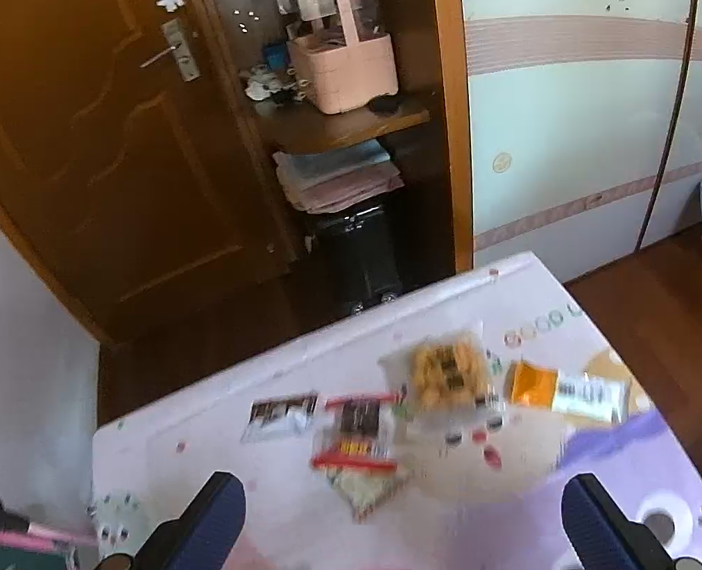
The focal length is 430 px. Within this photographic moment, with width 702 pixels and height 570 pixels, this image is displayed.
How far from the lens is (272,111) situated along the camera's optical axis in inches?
38.27

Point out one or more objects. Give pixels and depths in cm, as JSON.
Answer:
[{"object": "table", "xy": [470, 558], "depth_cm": 30.7}]

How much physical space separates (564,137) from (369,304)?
77.3 cm

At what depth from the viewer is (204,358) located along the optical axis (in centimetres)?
142.8

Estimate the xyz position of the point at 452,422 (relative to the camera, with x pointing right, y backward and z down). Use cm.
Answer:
(10.1, -40.1, 13.6)

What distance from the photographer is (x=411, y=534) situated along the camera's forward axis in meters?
0.335

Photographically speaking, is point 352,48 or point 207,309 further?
point 207,309

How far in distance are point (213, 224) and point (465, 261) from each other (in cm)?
84.1

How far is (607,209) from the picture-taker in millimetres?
1114

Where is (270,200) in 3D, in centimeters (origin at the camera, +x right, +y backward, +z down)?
(-27.2, -141.7, -29.0)

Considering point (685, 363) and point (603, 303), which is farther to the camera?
point (603, 303)

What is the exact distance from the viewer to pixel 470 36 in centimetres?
65.2

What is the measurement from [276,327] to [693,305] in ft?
4.863

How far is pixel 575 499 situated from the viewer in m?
0.088

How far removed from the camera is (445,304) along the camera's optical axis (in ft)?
1.661

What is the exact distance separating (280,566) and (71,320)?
4.695 ft

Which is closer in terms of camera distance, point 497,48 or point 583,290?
point 497,48

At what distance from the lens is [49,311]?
1.234m
